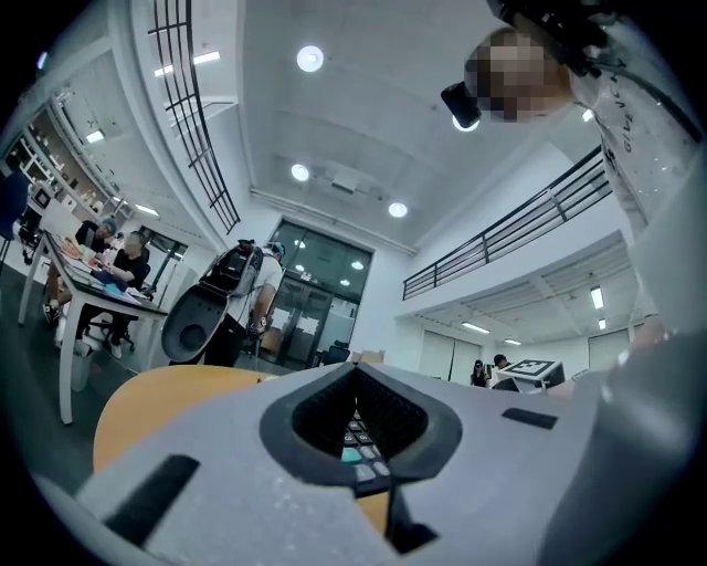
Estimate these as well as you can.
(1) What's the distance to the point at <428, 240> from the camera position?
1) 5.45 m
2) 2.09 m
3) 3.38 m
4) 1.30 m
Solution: 1
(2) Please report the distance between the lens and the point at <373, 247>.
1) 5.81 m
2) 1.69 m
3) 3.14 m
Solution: 1
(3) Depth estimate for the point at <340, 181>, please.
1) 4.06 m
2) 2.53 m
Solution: 1
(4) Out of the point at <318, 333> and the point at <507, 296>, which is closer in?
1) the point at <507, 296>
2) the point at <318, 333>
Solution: 1
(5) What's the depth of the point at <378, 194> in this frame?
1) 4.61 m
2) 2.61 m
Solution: 1
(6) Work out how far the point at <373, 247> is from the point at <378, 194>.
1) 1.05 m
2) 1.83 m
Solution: 2
